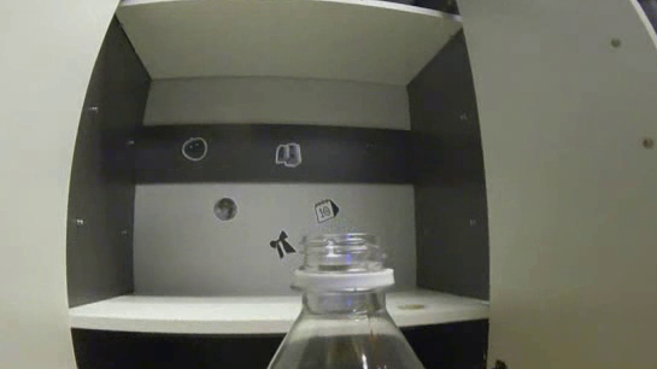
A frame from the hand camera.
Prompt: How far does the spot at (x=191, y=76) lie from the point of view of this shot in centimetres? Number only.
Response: 69.1

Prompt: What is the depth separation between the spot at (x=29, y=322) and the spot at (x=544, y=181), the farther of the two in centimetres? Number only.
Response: 9.4

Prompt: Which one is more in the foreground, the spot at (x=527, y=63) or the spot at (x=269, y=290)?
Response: spot at (x=527, y=63)

